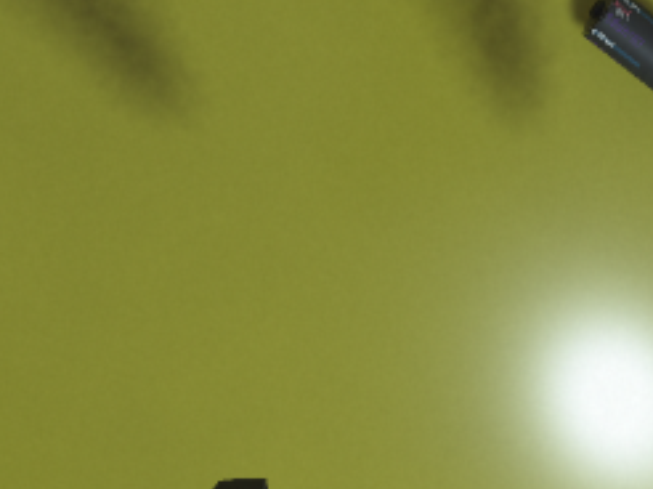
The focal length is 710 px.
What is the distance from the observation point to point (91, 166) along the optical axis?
0.534ft

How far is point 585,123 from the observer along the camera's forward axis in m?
0.146

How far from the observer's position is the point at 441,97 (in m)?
0.148

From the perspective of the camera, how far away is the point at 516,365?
16.5 centimetres

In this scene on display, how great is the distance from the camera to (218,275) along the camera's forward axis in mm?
167

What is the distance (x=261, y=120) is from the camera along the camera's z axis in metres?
0.155
